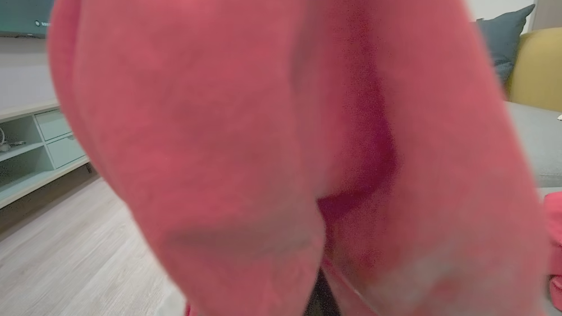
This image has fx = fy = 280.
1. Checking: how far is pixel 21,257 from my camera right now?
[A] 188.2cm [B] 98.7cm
[B]
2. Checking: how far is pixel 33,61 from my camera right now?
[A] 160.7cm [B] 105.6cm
[A]
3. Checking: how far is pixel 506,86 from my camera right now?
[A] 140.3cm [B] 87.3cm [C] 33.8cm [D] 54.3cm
[A]
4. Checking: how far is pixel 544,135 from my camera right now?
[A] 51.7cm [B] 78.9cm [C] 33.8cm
[B]
